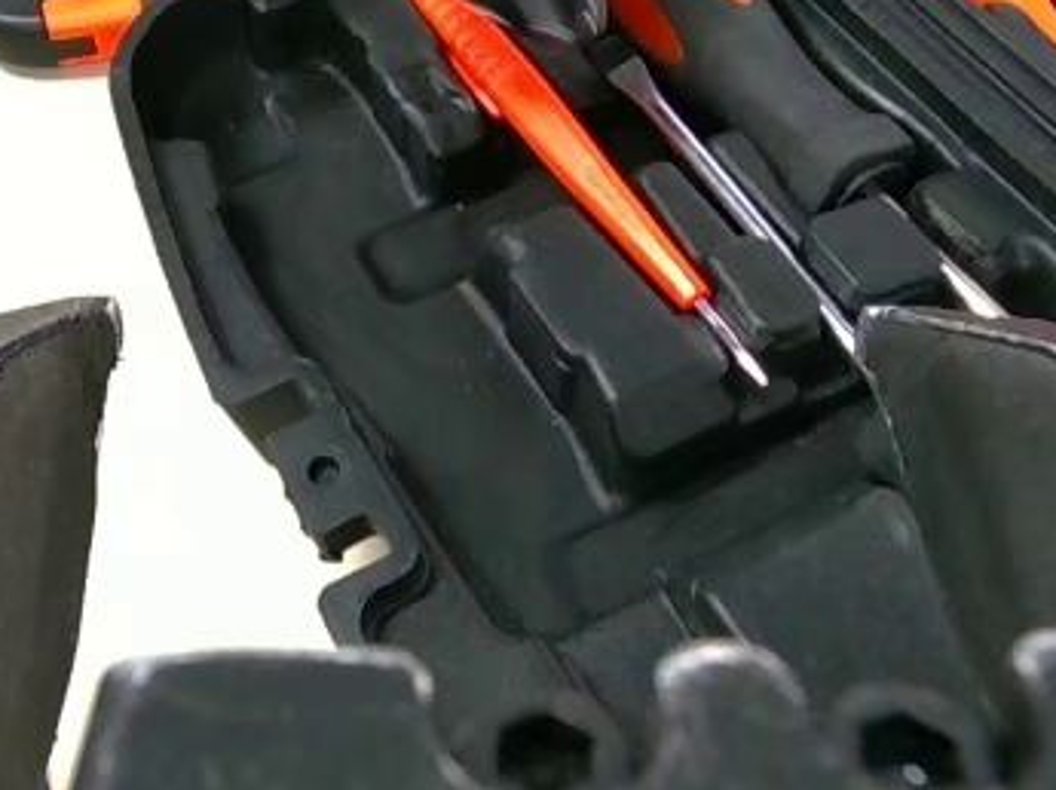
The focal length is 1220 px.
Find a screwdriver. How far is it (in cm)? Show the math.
Pixel: (687, 4)
Edges: (705, 108), (785, 28)
Size in the image = sqrt((785 - 705)^2 + (108 - 28)^2) = 113 px
True size ≈ 2.2 cm
Distance = focal length * true size / size in the image = 1220 * 2.2 / 113 = 23.8 cm
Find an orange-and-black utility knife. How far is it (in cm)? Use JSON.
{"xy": [53, 10], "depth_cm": 27.2}
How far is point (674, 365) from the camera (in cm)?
19.9
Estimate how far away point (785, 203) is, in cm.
22.1
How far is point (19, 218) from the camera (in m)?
0.257
